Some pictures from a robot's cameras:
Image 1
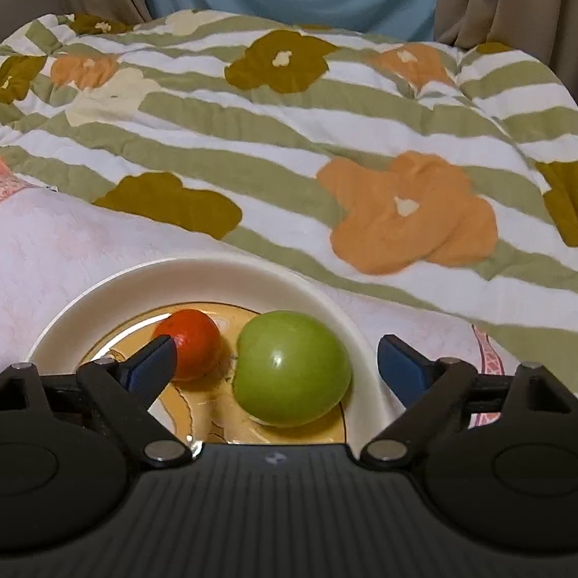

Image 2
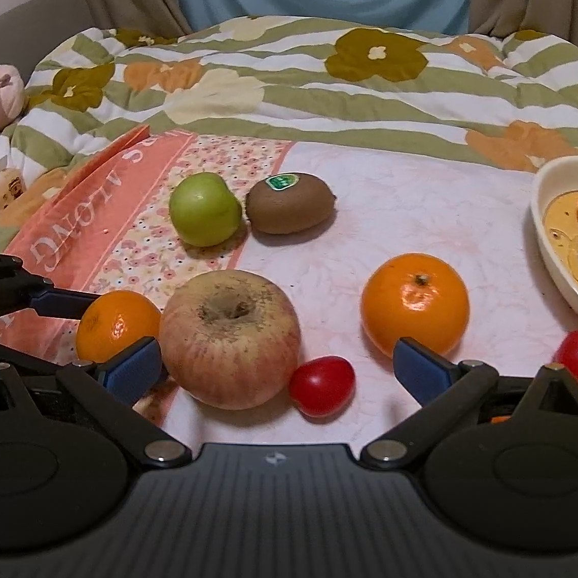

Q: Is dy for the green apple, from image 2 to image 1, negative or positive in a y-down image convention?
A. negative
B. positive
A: B
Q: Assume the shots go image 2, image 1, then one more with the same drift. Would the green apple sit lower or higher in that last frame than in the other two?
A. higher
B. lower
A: B
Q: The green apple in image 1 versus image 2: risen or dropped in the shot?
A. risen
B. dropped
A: B
